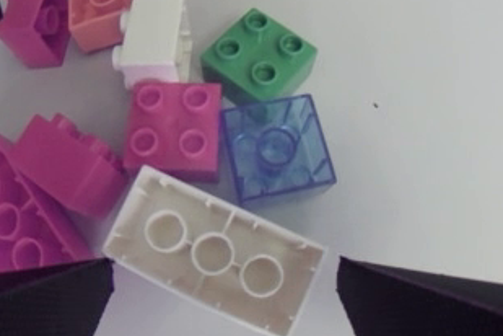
For someone facing the camera, would it be right to tell them the square pink brick at <174, 126> is on their left compared to the green brick at <262, 53>?
[A] no
[B] yes
[A] no
Suppose the camera were aimed squarely at the square pink brick at <174, 126>. Which way, right or left, should it pan to center the green brick at <262, 53>?
[A] right
[B] left
[A] right
